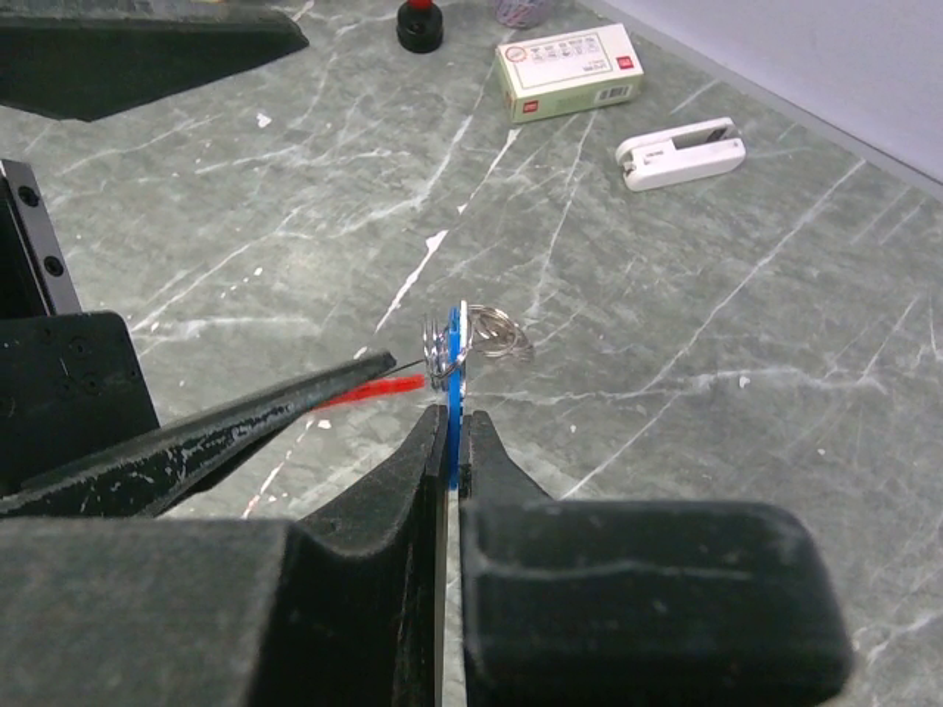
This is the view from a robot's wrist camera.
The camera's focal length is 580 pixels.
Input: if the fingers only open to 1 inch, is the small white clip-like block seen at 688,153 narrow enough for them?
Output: No.
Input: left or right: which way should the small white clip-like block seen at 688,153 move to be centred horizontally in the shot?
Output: left
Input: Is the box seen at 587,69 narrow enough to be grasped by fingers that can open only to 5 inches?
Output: Yes.
